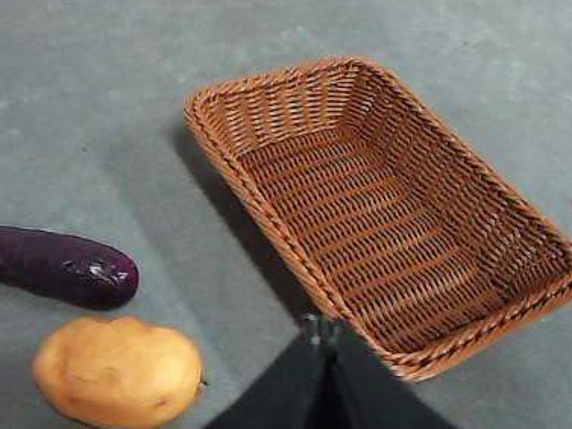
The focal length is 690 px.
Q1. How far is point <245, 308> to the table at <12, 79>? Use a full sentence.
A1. Point <245, 308> and the table at <12, 79> sit about 0.324 m from each other.

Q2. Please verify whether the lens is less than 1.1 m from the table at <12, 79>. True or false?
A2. true

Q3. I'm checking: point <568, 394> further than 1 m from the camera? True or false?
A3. false

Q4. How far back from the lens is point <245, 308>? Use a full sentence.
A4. The estimated depth of point <245, 308> from the camera is 0.497 m.

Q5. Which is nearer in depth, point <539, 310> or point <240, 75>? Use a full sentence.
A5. Of point <539, 310> and point <240, 75>, the lower depth value goes to point <539, 310>.

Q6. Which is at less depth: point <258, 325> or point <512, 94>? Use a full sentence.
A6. For point <258, 325> versus point <512, 94>, closer to the camera is point <258, 325>.

